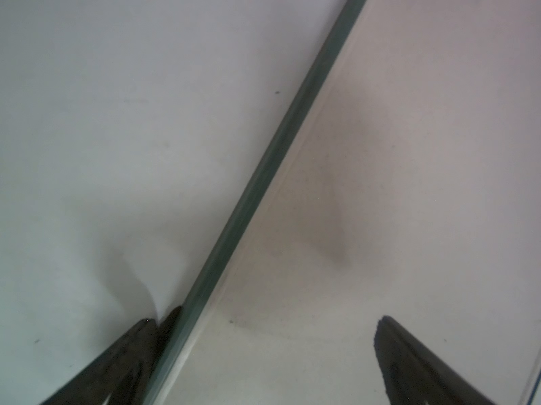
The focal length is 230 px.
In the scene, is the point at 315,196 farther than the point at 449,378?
Yes

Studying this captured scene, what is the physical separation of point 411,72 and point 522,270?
0.148 meters

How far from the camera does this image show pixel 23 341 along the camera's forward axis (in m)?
0.080

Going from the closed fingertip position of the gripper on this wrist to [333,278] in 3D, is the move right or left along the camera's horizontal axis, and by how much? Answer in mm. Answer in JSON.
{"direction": "right", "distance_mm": 32}

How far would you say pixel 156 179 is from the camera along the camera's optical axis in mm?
86

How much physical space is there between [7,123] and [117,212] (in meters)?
0.042

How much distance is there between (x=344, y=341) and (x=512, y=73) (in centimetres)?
17.4

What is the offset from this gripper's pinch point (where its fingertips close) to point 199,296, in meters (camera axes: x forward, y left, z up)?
(0.001, 0.029, 0.012)

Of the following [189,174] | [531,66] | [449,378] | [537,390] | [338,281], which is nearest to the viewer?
[449,378]

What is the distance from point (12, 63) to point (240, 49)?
7.5cm

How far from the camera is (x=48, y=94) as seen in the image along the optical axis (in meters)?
0.073

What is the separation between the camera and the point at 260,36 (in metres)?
0.091

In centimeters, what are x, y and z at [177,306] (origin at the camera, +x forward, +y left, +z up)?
(9.7, 4.0, -4.2)

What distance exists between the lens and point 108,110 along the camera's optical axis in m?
0.079

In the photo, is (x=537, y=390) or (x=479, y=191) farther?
(x=537, y=390)

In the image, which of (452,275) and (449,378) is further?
(452,275)

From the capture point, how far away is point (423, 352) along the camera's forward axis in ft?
0.241

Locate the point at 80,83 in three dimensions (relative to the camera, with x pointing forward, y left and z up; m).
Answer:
(0.076, 0.064, 0.038)

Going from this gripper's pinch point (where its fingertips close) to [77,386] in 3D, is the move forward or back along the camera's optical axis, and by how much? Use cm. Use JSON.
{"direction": "back", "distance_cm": 3.6}

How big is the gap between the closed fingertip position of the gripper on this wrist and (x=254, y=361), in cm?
2.4

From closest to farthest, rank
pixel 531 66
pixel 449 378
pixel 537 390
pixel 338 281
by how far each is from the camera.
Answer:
pixel 449 378 < pixel 338 281 < pixel 531 66 < pixel 537 390

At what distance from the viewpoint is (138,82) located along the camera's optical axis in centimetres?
8.0

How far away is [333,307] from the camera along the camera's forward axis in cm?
11.6

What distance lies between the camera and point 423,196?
124 mm

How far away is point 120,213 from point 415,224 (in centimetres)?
14.1

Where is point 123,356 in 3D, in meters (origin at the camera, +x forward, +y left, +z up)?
(0.072, 0.047, -0.046)

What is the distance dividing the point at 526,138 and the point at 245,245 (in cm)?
18.4
